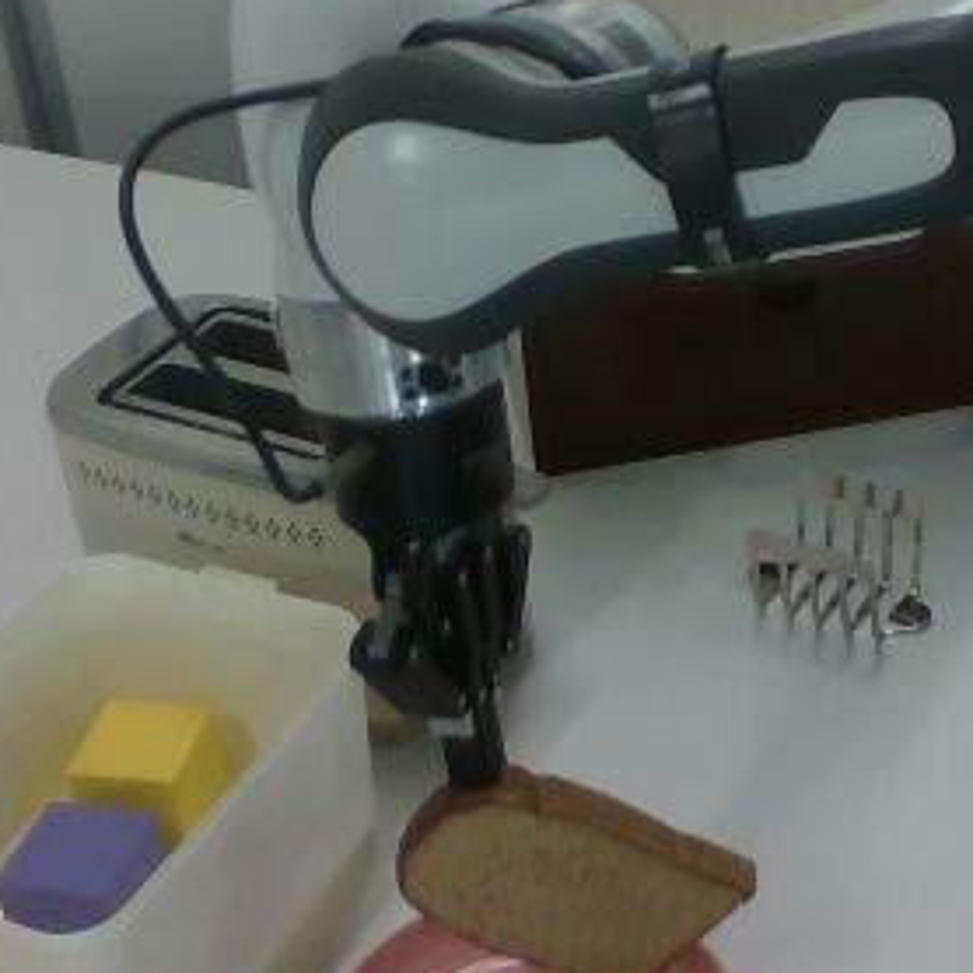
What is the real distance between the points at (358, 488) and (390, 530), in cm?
2.1
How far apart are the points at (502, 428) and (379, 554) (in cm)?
7.0
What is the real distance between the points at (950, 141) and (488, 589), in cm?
34.2
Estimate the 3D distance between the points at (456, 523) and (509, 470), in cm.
3.6
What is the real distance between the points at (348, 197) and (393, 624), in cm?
22.6
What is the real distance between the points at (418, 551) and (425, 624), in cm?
3.1
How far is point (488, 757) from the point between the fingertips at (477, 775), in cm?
1.8
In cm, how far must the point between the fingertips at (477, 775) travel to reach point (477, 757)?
1.9
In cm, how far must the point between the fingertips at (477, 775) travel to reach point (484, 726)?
3.1
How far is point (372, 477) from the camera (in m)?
0.83
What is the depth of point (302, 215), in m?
0.70
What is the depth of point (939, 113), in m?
0.62
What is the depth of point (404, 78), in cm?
67.5
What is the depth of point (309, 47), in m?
0.77
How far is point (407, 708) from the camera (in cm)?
87.8
